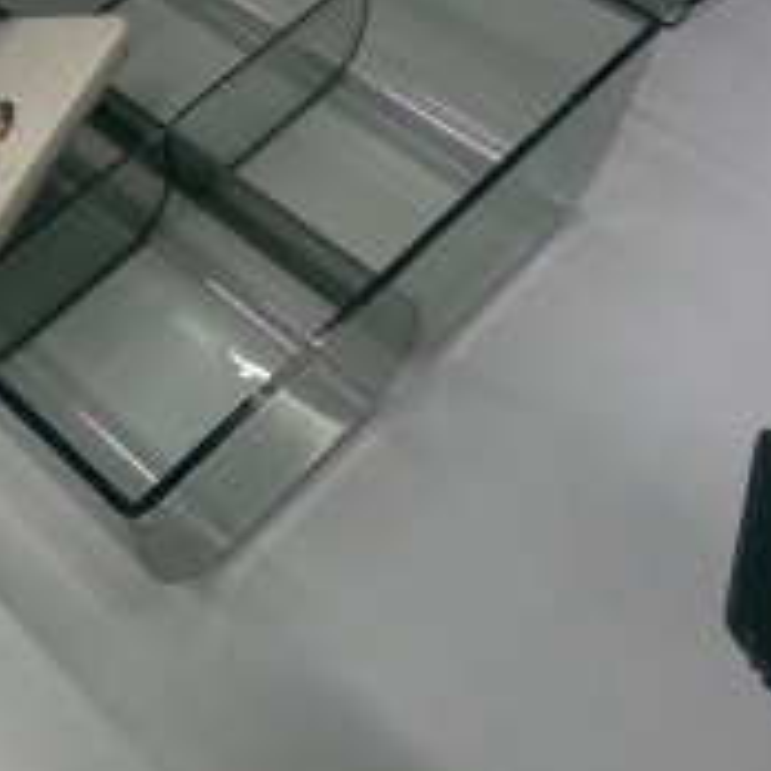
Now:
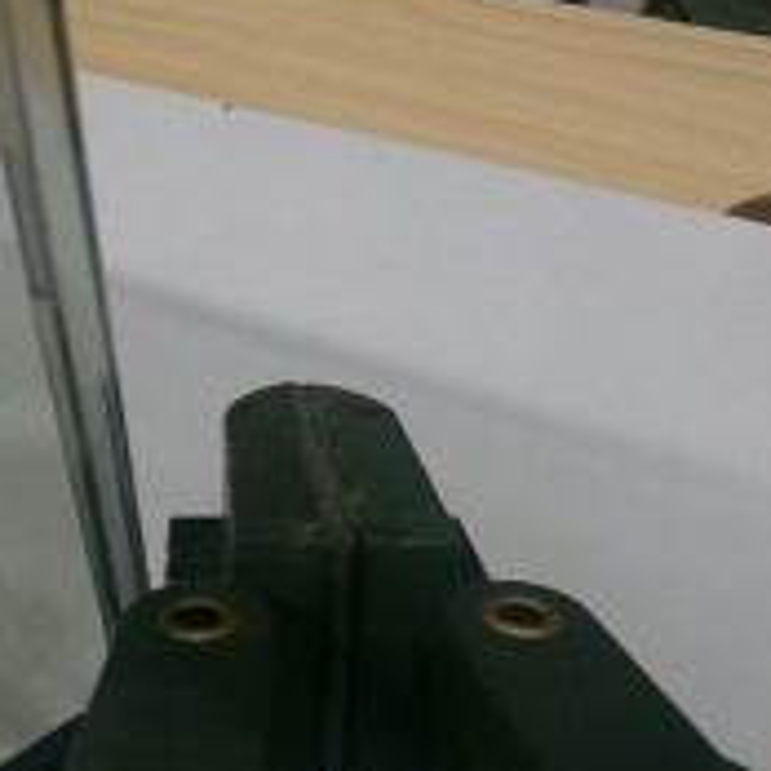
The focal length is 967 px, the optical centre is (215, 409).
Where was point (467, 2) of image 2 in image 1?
out of view
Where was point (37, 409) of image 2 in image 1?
out of view
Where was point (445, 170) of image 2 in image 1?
out of view
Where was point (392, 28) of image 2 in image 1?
out of view
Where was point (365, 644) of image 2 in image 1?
out of view
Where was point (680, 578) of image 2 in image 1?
out of view
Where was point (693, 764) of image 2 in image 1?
on the gripper
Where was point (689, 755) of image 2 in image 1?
on the gripper
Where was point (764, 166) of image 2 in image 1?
out of view
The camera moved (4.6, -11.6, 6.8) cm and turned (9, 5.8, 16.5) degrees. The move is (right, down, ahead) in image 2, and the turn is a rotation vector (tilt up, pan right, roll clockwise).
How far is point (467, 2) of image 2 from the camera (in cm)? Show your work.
Match in image 1: out of view, so can't triangulate
Depth by eye ≈ 30.1 cm
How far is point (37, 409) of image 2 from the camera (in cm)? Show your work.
Match in image 1: out of view, so can't triangulate
Depth by eye ≈ 20.2 cm
